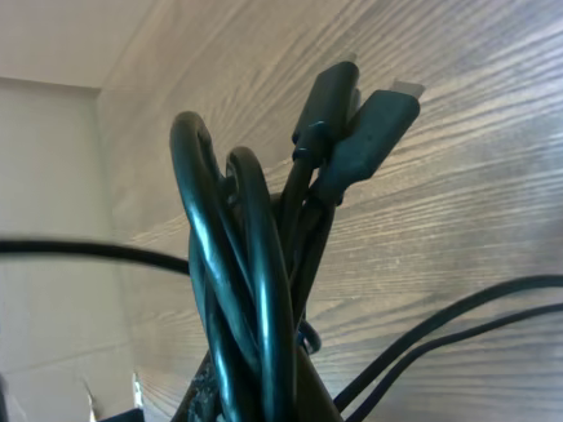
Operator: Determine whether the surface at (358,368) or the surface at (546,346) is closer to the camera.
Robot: The surface at (546,346) is closer to the camera.
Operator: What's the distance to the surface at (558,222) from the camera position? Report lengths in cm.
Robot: The camera is 27.5 centimeters from the surface at (558,222).
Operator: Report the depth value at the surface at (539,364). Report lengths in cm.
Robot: Close to 29.0 centimeters.
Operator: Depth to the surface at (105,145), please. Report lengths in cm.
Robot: The camera is 100.3 centimeters from the surface at (105,145).
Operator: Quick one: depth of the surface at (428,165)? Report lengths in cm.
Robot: I'd estimate 34.5 centimeters.
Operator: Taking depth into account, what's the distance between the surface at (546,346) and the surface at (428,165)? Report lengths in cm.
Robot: Roughly 15.4 centimeters.
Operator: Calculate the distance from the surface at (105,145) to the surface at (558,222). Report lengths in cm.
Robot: Estimated: 96.2 centimeters.
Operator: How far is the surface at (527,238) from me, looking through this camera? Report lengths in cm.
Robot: Around 29.0 centimeters.
